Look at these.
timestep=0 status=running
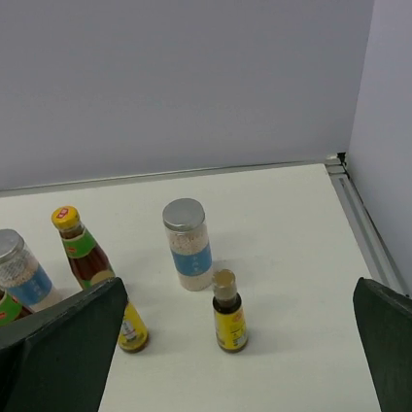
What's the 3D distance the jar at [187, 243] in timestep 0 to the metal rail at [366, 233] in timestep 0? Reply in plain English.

It comes to 348 mm.

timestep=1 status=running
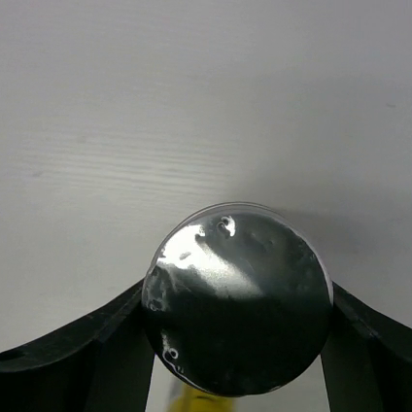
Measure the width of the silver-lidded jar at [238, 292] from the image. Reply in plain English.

About 53 mm, judging by the image.

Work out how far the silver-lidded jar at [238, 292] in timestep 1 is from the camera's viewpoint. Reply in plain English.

The depth is 108 mm.

